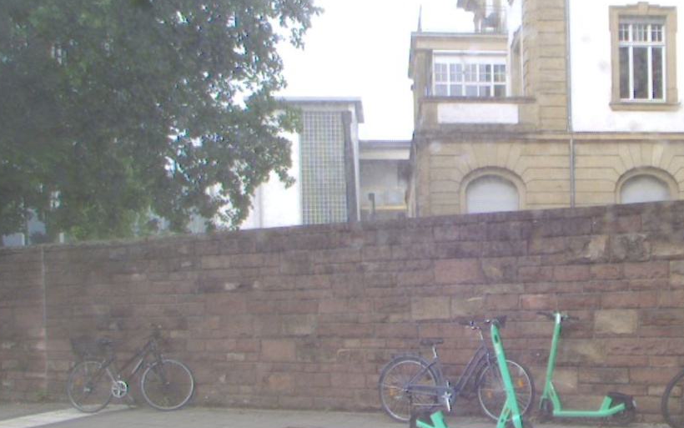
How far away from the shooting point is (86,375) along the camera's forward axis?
11996mm

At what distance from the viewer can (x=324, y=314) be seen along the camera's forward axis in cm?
1031

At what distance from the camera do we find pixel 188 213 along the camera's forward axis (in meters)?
21.6

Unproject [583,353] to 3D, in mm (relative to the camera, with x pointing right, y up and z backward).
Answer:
(2582, -1418, -8447)

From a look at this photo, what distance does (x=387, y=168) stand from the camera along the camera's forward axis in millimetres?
56102

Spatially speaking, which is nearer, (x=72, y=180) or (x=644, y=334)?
(x=644, y=334)

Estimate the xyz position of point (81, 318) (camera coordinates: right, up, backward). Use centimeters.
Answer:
(-373, -149, -1255)

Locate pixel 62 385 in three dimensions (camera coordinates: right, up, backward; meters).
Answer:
(-4.06, -2.46, -12.71)

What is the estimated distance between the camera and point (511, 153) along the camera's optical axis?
2386cm

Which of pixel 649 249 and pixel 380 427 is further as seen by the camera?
pixel 380 427

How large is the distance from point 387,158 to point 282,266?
145 feet

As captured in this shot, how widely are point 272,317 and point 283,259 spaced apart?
0.73 m

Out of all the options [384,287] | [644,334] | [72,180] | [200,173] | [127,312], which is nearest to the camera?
[644,334]

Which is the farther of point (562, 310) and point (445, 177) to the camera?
point (445, 177)

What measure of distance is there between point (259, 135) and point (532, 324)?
1370 cm

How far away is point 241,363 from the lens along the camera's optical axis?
10925mm

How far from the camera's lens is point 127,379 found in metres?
12.0

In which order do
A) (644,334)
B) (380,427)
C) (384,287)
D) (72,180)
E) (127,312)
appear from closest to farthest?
(644,334) → (380,427) → (384,287) → (127,312) → (72,180)

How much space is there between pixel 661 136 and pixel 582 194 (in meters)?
2.88

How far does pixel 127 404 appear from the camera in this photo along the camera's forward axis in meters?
11.9

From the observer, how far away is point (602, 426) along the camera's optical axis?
26.3ft

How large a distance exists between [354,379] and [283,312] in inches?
51.9

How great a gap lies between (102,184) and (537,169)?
11793 mm
